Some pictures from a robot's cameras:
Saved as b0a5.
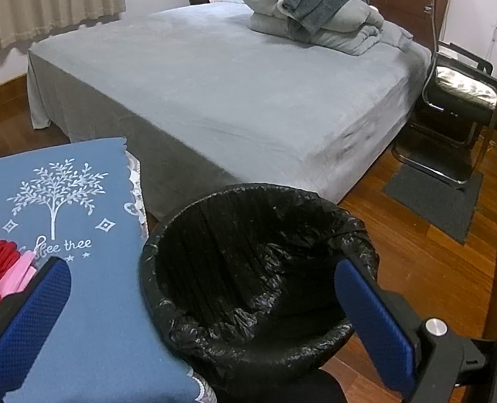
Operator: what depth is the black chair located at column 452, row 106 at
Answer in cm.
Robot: I'd estimate 130.4 cm.
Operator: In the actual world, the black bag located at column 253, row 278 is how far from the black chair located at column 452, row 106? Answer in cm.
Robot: Estimated: 136.8 cm.
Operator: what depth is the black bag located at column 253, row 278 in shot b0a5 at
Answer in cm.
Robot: It's about 59.5 cm away.
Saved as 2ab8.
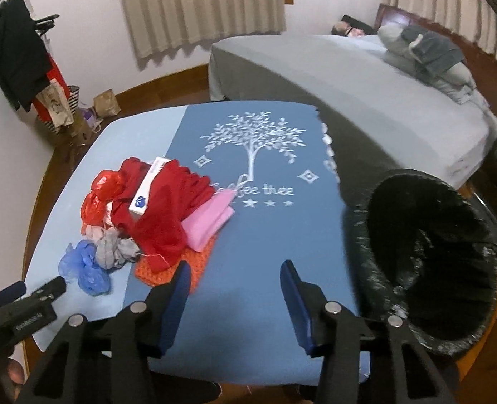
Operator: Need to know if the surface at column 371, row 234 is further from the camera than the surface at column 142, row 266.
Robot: yes
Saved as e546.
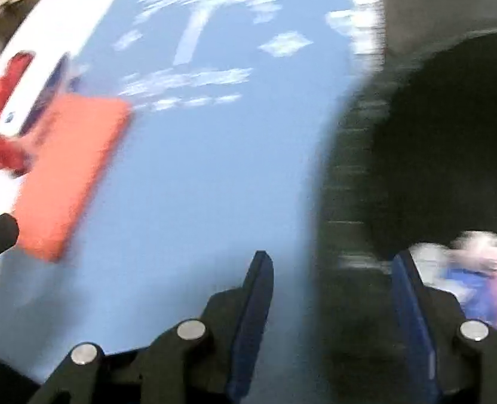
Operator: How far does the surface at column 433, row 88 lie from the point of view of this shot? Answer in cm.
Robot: The depth is 22.5 cm.
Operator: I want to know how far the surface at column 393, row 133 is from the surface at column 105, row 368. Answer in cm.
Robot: About 20.9 cm, straight-line.
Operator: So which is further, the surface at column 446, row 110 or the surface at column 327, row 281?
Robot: It would be the surface at column 446, row 110.
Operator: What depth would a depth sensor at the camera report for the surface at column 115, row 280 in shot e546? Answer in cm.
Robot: 24.4 cm or so.
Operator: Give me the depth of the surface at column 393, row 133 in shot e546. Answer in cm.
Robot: The surface at column 393, row 133 in shot e546 sits about 21.9 cm away.
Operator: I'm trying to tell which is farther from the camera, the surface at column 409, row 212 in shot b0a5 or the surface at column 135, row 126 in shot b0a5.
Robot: I think the surface at column 409, row 212 in shot b0a5.
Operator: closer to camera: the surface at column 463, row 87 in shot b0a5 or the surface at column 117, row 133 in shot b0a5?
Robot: The surface at column 117, row 133 in shot b0a5 is in front.
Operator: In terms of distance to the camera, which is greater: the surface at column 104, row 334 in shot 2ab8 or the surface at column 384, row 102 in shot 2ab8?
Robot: The surface at column 384, row 102 in shot 2ab8, it's more distant.
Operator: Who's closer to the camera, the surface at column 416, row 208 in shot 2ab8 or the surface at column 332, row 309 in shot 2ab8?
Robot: It's the surface at column 332, row 309 in shot 2ab8.
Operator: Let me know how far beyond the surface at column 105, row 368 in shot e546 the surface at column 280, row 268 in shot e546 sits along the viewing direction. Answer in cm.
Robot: It's 13.4 cm deeper.
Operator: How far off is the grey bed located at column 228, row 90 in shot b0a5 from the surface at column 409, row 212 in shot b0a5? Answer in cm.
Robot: ~95.1 cm
